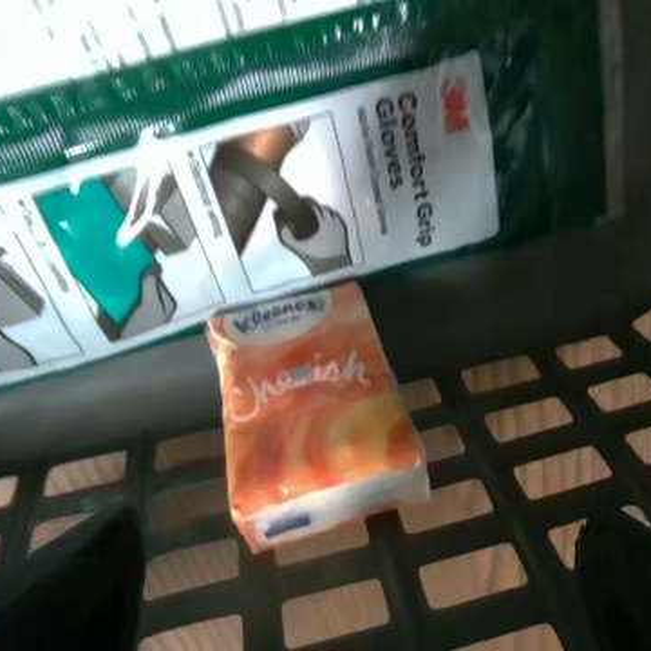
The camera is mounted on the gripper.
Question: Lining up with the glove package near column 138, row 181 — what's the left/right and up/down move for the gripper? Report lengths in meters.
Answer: 0.061 meters left and 0.036 meters up to line up with the glove package near column 138, row 181.

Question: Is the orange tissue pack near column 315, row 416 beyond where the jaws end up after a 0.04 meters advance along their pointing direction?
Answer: Yes.

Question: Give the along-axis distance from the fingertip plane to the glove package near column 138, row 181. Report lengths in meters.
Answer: Looks like 0.095 meters.

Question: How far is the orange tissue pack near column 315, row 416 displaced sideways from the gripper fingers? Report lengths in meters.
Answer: Around 0.010 meters left.

